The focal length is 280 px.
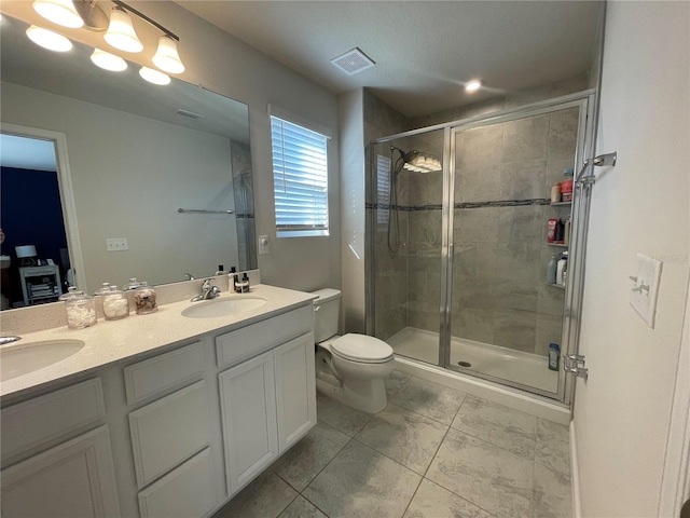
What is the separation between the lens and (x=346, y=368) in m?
1.87

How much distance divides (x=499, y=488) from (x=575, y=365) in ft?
2.30

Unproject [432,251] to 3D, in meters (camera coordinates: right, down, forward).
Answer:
(0.88, -0.07, 2.78)

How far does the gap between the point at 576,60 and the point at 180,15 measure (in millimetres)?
2518

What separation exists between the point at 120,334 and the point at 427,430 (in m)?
1.72

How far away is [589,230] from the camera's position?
1551 millimetres

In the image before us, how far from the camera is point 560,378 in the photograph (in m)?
1.85

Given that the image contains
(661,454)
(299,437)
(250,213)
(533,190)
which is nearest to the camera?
(661,454)

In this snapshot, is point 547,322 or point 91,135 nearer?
point 91,135

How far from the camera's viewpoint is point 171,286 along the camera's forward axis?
147cm

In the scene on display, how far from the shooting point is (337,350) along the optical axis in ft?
6.29

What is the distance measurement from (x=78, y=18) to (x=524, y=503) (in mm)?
2797

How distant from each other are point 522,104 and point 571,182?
2.66ft

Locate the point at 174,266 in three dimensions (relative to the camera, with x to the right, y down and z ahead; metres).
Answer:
(-0.92, 0.04, 1.49)

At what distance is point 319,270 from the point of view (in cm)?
236

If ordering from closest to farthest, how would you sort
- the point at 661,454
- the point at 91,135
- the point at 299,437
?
the point at 661,454, the point at 91,135, the point at 299,437

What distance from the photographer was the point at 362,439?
1670 mm

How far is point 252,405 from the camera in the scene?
125 cm

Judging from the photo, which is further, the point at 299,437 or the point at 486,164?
the point at 486,164

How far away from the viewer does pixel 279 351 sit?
1361 mm

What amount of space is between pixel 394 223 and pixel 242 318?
1984mm

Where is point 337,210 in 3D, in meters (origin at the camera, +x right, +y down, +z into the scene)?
(-0.06, -0.43, 2.49)

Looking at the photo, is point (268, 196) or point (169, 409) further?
point (268, 196)
